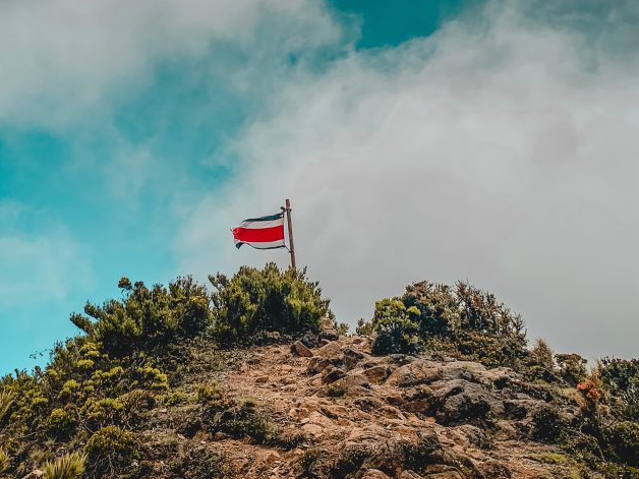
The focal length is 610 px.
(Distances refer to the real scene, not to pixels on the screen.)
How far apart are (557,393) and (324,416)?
6133 mm

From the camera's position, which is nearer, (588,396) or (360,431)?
(360,431)

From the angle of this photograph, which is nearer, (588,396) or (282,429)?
(282,429)

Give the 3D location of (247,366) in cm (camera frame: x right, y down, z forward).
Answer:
(-208, 362, 1723)

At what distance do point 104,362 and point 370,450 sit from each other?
31.2 feet

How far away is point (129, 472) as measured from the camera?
1082cm

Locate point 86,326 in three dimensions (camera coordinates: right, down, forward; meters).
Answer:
(-7.22, 2.78, 18.37)

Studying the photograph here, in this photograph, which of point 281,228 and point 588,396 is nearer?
point 588,396

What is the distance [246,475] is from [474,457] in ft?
13.1

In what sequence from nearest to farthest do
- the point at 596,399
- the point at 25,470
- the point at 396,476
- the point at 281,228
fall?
1. the point at 396,476
2. the point at 25,470
3. the point at 596,399
4. the point at 281,228

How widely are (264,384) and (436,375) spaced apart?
4233mm

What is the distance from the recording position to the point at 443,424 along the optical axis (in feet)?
45.4

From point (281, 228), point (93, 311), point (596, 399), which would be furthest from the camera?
point (281, 228)

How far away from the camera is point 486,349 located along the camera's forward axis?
18533 millimetres

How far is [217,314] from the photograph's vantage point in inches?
799

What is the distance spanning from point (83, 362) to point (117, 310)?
145 inches

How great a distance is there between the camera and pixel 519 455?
40.5ft

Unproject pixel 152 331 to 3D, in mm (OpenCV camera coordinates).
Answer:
(-5155, 2864, 18359)

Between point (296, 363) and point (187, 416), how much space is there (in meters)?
4.89

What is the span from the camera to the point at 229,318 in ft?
65.9

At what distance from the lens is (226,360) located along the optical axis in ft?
57.6

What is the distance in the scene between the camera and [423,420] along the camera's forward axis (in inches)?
544

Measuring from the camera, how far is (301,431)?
464 inches
